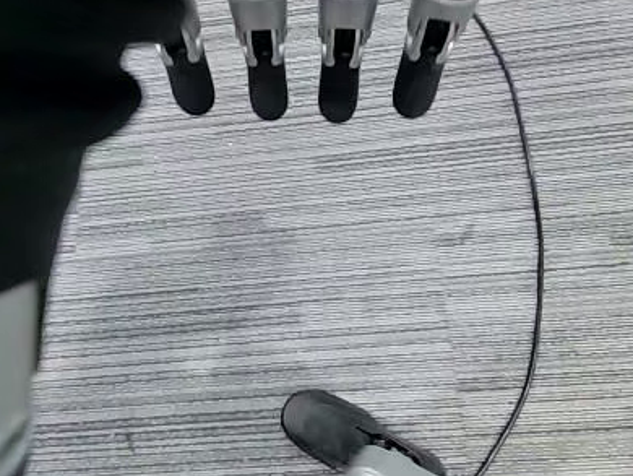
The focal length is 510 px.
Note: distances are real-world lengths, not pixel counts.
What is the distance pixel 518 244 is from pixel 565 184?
9.5 cm

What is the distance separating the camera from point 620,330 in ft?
1.949

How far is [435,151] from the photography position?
0.644 m

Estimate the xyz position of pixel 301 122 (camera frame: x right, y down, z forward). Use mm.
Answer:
(-20, -152, 663)

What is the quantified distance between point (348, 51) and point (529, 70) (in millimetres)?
577

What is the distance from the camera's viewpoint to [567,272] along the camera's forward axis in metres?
0.609

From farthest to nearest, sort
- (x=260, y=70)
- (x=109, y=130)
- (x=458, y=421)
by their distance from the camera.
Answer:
(x=458, y=421)
(x=260, y=70)
(x=109, y=130)

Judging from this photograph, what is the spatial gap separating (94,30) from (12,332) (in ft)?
0.145

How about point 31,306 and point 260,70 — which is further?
point 260,70

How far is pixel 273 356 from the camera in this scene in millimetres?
612

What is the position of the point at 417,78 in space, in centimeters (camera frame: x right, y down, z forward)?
(3.2, -5.1, 16.2)

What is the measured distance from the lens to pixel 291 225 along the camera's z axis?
0.638 m

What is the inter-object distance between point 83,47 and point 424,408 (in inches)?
23.35

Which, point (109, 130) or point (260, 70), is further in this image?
point (260, 70)

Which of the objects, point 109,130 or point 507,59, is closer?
point 109,130

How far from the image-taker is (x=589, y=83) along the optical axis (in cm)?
64.8

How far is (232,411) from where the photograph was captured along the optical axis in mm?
605

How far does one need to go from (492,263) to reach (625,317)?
0.499ft

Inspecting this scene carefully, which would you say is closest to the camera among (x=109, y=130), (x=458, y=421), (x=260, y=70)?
(x=109, y=130)

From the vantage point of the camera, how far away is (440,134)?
2.127ft

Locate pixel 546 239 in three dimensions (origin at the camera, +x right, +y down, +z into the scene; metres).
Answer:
(0.270, 0.001, 0.617)

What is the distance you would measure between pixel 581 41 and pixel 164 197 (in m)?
0.573

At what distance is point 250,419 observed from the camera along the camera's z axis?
0.602 meters
